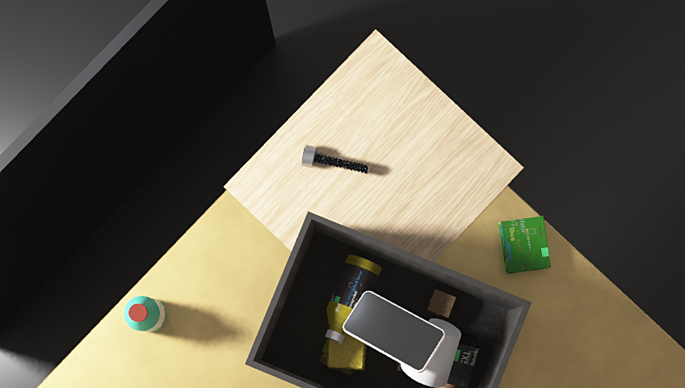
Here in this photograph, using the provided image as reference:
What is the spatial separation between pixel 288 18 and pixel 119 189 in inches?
23.00

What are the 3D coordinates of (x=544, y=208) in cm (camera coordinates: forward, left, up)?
(345.0, -47.2, -3.5)

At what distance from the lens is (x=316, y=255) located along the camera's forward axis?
2.548m

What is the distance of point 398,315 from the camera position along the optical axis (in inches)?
92.35

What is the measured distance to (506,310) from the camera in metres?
2.537

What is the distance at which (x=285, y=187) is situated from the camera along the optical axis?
2564 millimetres

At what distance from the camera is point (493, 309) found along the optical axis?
253.7cm

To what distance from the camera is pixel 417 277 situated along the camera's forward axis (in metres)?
2.543

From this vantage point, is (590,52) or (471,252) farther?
(590,52)

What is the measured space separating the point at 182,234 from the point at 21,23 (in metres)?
0.633

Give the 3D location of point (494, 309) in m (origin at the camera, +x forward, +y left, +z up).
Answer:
(2.537, -0.261, -0.198)

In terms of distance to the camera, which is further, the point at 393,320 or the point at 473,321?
the point at 473,321

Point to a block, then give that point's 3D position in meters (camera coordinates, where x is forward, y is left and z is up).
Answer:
(441,303), at (2.501, -0.167, -0.185)

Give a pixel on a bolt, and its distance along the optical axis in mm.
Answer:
[314,158], 2541 mm

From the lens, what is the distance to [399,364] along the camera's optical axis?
2.411m

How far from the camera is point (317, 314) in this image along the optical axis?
8.323ft

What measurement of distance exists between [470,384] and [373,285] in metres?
0.265

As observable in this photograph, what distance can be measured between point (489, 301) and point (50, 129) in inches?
31.39
